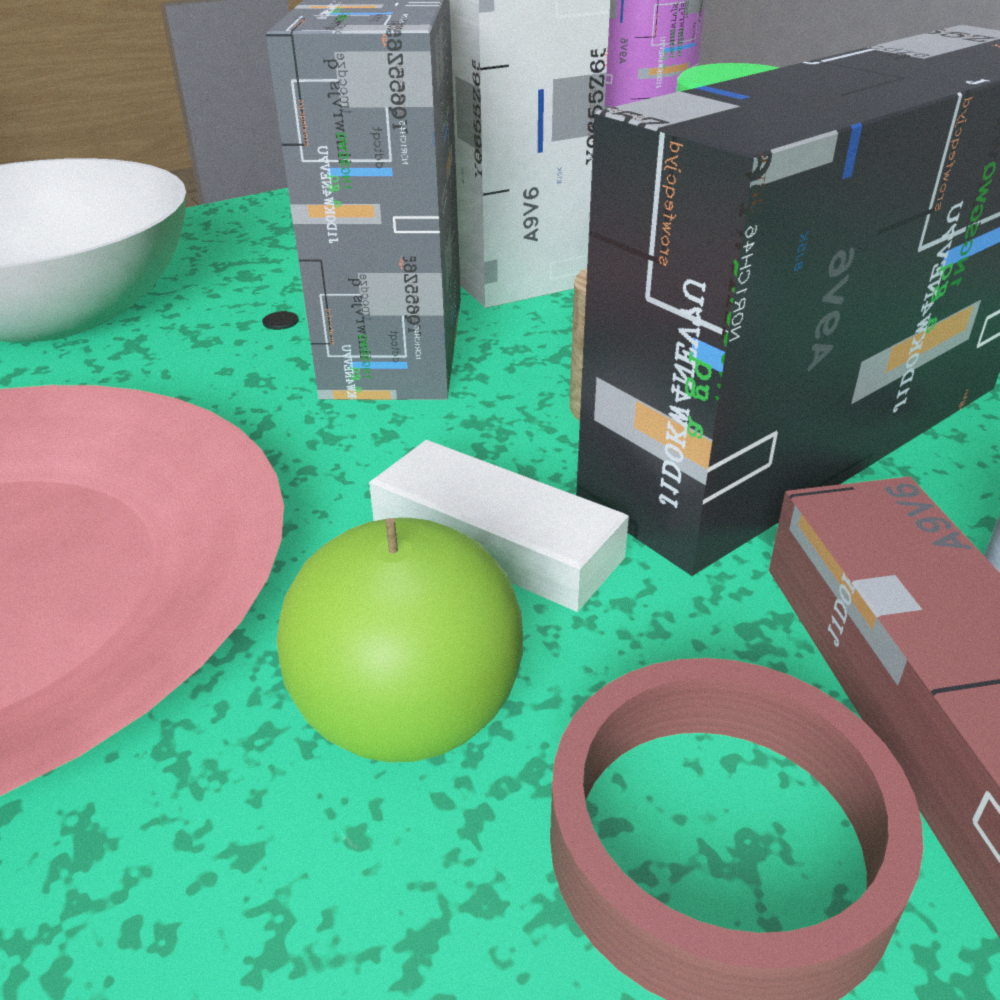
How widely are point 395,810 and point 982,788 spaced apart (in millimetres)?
153

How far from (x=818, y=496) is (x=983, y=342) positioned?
0.157 m

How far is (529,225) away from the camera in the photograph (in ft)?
1.672

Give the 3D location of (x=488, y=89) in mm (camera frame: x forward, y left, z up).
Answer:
(458, 6, 201)

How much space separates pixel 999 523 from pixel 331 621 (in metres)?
0.229

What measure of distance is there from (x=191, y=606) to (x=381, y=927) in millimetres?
128

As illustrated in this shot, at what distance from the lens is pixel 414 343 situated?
1.401ft

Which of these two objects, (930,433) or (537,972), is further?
(930,433)

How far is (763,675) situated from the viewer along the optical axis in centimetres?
27.1

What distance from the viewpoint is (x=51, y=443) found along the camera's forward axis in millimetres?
399

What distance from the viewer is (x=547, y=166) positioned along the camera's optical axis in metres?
0.495

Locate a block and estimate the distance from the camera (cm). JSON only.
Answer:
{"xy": [508, 520], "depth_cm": 33.3}

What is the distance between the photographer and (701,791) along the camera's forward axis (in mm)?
268

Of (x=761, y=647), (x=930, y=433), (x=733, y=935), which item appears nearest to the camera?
(x=733, y=935)

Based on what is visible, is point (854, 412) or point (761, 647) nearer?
point (761, 647)

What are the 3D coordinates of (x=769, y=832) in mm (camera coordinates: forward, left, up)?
(257, -74, -91)

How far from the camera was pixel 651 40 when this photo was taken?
1.683 feet

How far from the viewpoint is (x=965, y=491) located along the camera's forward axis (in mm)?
382
